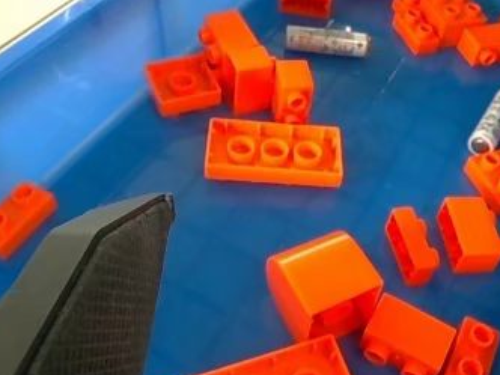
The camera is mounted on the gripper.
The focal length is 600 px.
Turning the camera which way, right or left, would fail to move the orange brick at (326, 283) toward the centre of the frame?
Left.
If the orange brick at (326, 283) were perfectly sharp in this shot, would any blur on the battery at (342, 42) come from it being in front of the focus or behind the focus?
Behind the focus.
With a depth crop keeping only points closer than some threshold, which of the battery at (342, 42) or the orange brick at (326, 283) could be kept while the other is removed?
The orange brick.
